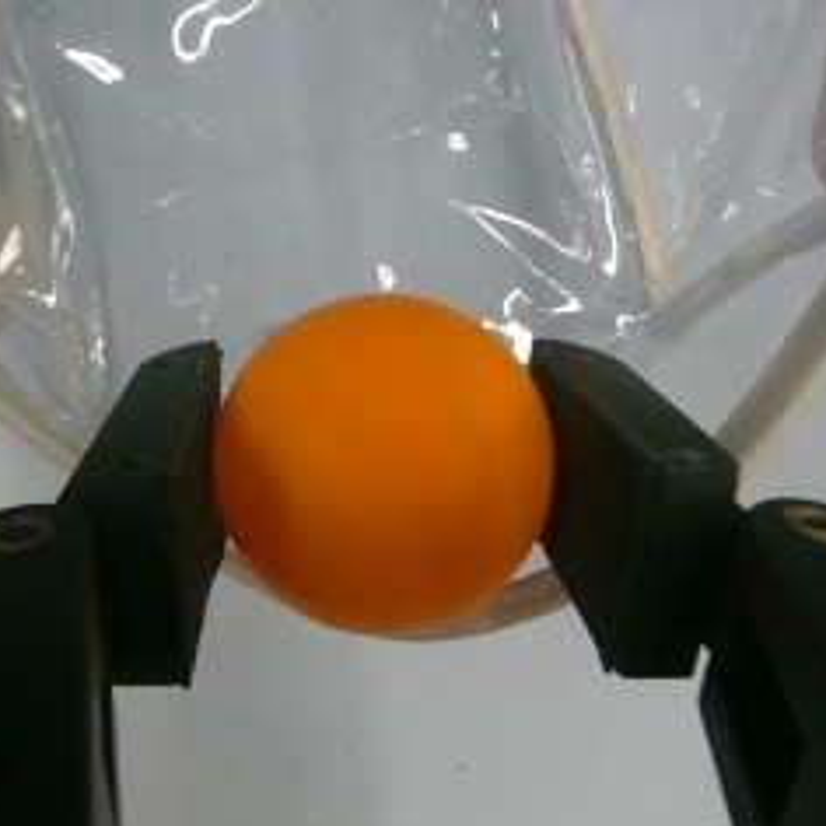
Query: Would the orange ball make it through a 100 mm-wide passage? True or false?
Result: True.
